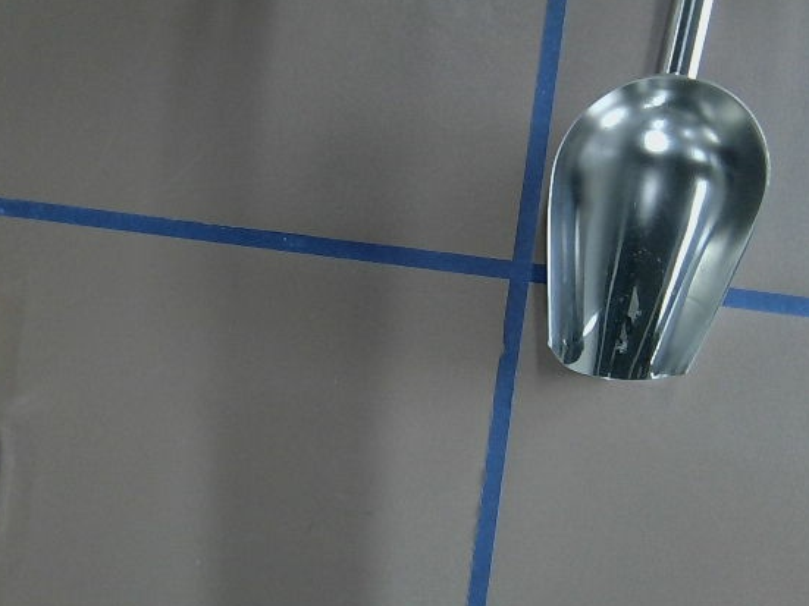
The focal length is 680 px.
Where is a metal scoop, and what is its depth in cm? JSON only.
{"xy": [654, 225], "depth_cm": 32.4}
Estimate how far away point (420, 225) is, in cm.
36.2
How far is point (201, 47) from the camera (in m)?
0.371
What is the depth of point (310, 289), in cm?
36.6
